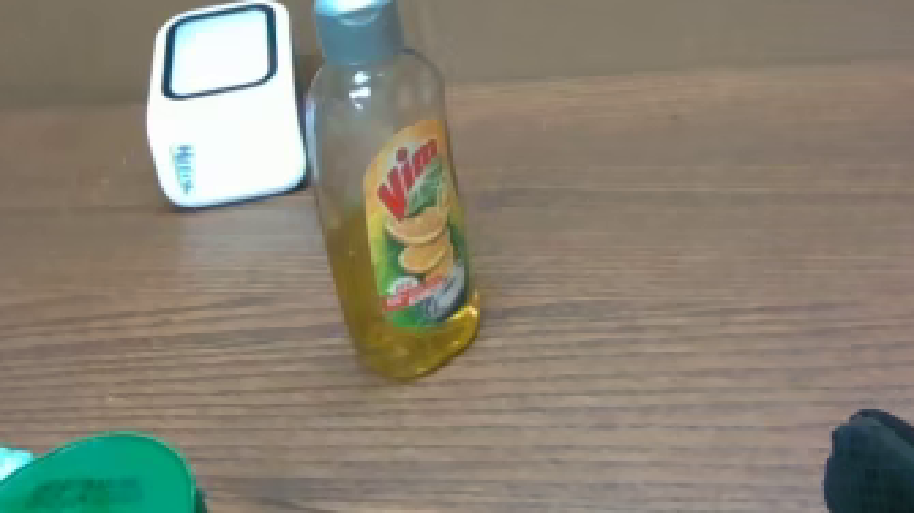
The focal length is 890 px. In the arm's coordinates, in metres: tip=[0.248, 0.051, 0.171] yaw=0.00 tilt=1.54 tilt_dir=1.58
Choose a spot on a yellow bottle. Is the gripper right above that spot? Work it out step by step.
Yellow bottle: pixel (375, 102)
Where the gripper would land: below the image
Offset right in the image: about -0.023 m
Offset up in the image: about 0.230 m
Image right, in the arm's axes = (cos(yaw), sin(yaw)) = (cos(0.00), sin(0.00)) = (1.000, 0.000)
Image up, in the arm's axes = (-sin(yaw), cos(yaw)) = (0.000, 1.000)
Move = offset right * image right + offset up * image up = -0.023 * (1.000, 0.000) + 0.230 * (0.000, 1.000) = (-0.023, 0.230) m
Goal = tip + move = (0.248, 0.051) + (-0.023, 0.230) = (0.225, 0.281) m
Length of the move = sqrt((-0.023)^2 + 0.230^2) = 0.231 m
Lined up (within 0.02 m)? 0.231 >= 0.02, so no
